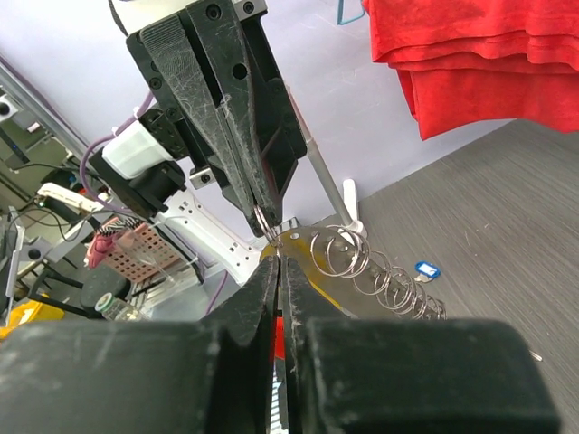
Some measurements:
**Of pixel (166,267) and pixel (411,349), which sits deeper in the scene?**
Pixel (166,267) is more distant.

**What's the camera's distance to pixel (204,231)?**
Looks like 571 mm.

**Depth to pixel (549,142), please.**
683 mm from the camera.

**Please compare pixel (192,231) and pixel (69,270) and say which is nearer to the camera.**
Pixel (192,231) is the nearer one.

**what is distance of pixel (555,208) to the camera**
The depth is 578 mm.

